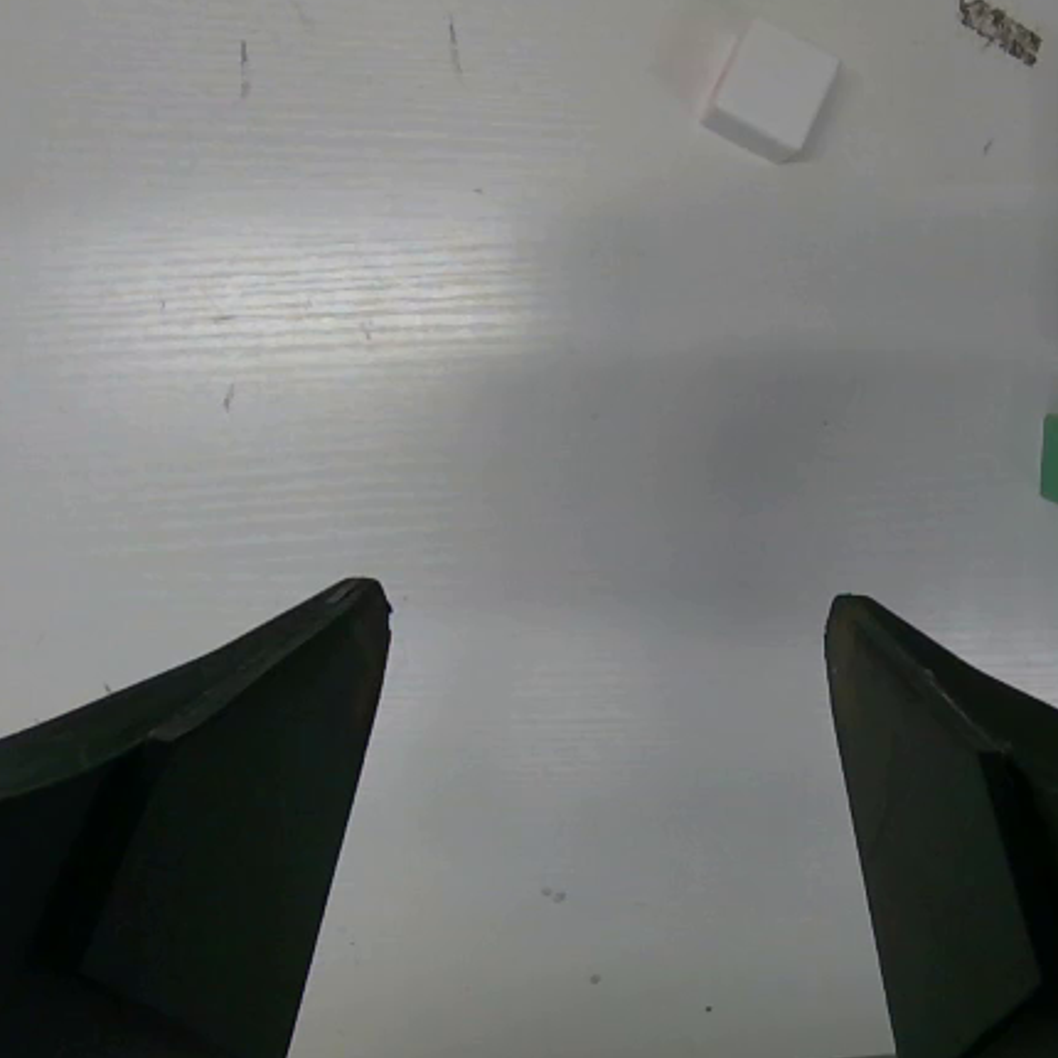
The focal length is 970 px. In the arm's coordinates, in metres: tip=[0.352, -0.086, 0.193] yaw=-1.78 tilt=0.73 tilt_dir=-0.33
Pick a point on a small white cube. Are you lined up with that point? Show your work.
Small white cube: pixel (773, 87)
Spot straight below the gripper: (571, 463)
Error right in the picture ≈ 0.058 m
Error up in the picture ≈ 0.115 m
Picture right, in the arm's axes = (cos(yaw), sin(yaw)) = (cos(-1.78), sin(-1.78)) = (-0.208, -0.978)
Picture up, in the arm's axes = (-sin(yaw), cos(yaw)) = (0.978, -0.208)
Move = error right × picture right + error up × picture up = 0.058 × (-0.208, -0.978) + 0.115 × (0.978, -0.208) = (0.100, -0.081) m
Goal = tip + move = (0.352, -0.086) + (0.100, -0.081) = (0.452, -0.167) m
Length of the move = √(0.100² + (-0.081)²) = 0.129 m
Lined up (within 0.02 m)? 0.129 ≥ 0.02, so no
